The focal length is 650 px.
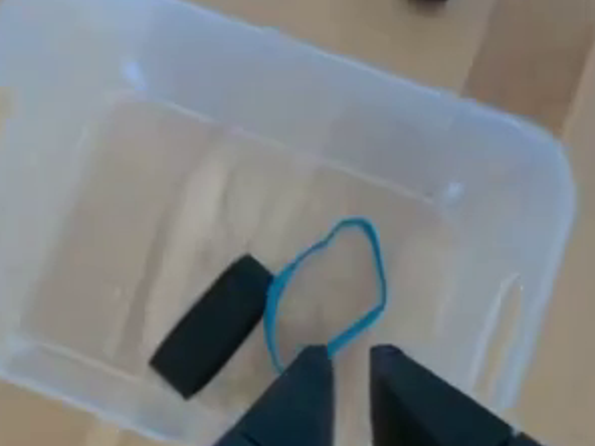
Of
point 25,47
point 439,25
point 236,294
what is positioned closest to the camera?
point 25,47

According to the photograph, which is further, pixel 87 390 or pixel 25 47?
pixel 87 390

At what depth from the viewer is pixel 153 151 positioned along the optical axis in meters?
0.29

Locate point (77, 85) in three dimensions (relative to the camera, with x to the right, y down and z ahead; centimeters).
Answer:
(-10.0, -6.2, 29.3)

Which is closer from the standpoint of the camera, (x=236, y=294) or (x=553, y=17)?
(x=236, y=294)

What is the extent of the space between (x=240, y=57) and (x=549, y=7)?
0.473ft

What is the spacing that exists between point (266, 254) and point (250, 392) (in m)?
0.06

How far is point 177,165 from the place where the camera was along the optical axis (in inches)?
11.29

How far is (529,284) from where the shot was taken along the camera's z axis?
0.691 ft

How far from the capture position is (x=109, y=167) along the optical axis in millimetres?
286

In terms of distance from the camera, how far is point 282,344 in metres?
0.27

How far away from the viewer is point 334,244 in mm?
282

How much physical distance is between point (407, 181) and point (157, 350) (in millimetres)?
129

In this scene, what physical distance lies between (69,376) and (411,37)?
0.21 m

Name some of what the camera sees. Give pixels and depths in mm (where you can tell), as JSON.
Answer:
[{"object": "blue rubber band", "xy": [328, 280]}, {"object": "small black block", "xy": [210, 328], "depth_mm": 252}]

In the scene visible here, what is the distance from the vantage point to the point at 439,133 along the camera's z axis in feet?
0.97

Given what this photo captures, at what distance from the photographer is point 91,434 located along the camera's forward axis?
0.26 m

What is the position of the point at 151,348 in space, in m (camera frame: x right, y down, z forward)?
(-0.062, 0.053, 0.271)
